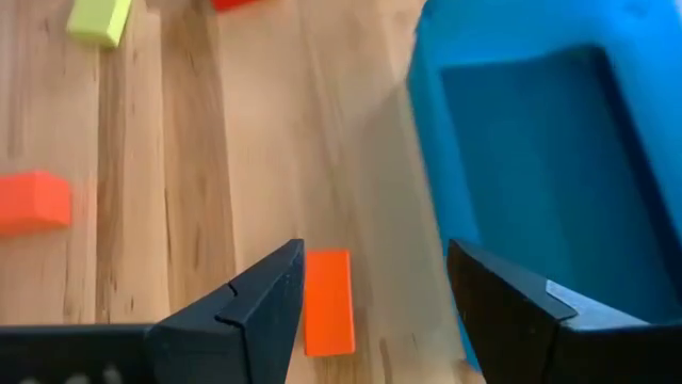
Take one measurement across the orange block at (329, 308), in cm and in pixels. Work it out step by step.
True size ≈ 5.9 cm
Endpoints: (329, 250), (329, 355)
Size in the image = 355 - 250 = 105 px
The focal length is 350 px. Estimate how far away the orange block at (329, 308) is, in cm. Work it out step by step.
Distance from the camera = focal length * true size / size in the image = 350 * 5.9 / 105 = 19.7 cm
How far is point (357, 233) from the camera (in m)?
0.244
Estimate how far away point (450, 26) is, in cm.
24.5
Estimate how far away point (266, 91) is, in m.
0.261
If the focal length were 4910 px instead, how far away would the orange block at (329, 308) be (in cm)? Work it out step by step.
Distance from the camera = focal length * true size / size in the image = 4910 * 5.9 / 105 = 275.9 cm
